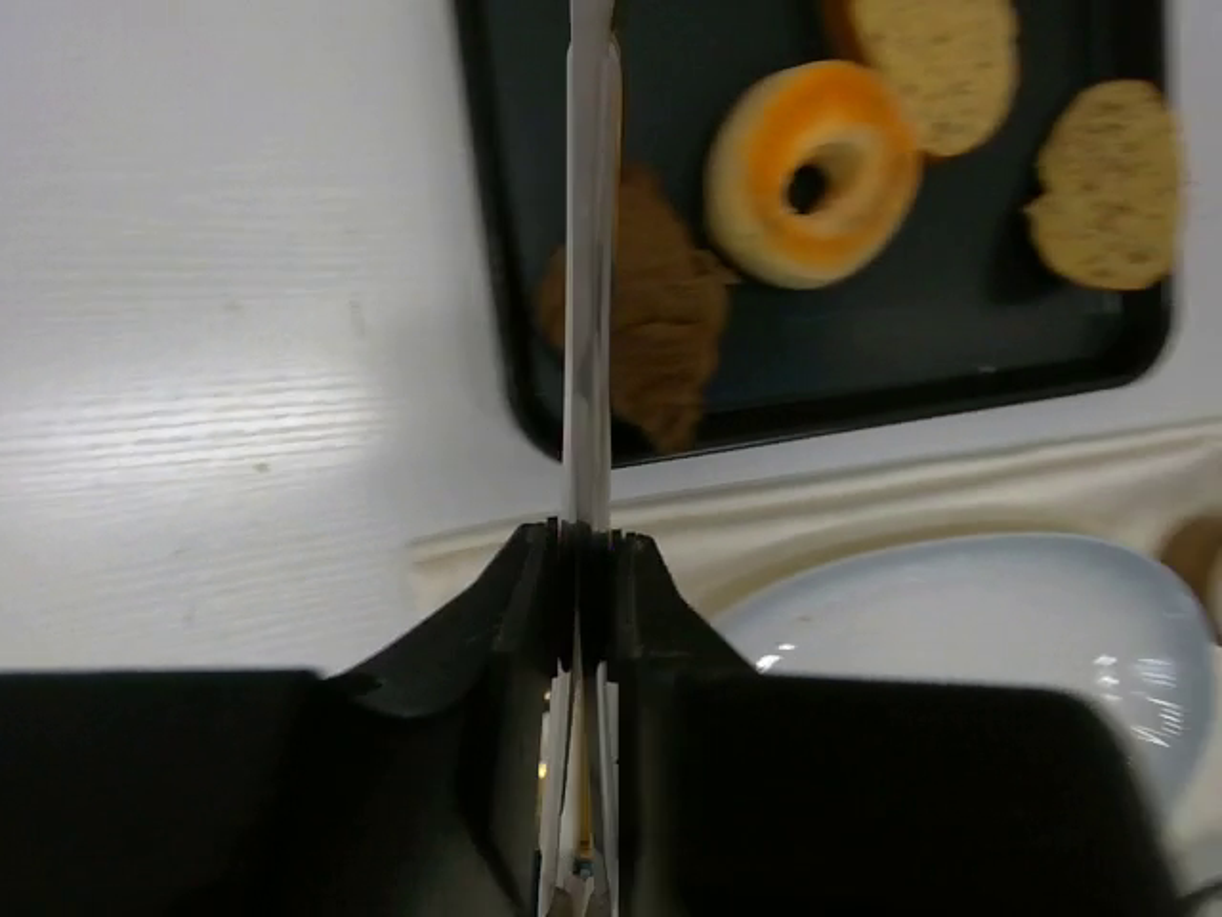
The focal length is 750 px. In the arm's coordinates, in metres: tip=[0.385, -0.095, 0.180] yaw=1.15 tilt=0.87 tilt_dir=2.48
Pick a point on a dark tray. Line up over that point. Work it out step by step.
Dark tray: pixel (957, 323)
Going straight down, the gripper lands at: (488, 485)
Error right in the image ≈ 0.227 m
Error up in the image ≈ 0.076 m
Image right, in the arm's axes = (cos(yaw), sin(yaw)) = (cos(1.15), sin(1.15)) = (0.408, 0.913)
Image up, in the arm's axes = (-sin(yaw), cos(yaw)) = (-0.913, 0.408)
Move = error right × image right + error up × image up = 0.227 × (0.408, 0.913) + 0.076 × (-0.913, 0.408) = (0.023, 0.238) m
Target = tip + move = (0.385, -0.095) + (0.023, 0.238) = (0.408, 0.143) m
Length of the move = √(0.023² + 0.238²) = 0.239 m
Lined up before the move (within 0.02 m)? 0.239 ≥ 0.02, so no
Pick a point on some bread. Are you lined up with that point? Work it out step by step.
Bread: pixel (1104, 218)
Going straight down, the gripper lands at: (488, 485)
Error right in the image ≈ 0.282 m
Error up in the image ≈ 0.124 m
Image right, in the arm's axes = (cos(yaw), sin(yaw)) = (cos(1.15), sin(1.15)) = (0.408, 0.913)
Image up, in the arm's axes = (-sin(yaw), cos(yaw)) = (-0.913, 0.408)
Move = error right × image right + error up × image up = 0.282 × (0.408, 0.913) + 0.124 × (-0.913, 0.408) = (0.002, 0.308) m
Target = tip + move = (0.385, -0.095) + (0.002, 0.308) = (0.387, 0.213) m
Length of the move = √(0.002² + 0.308²) = 0.308 m
Lined up (within 0.02 m)? 0.308 ≥ 0.02, so no
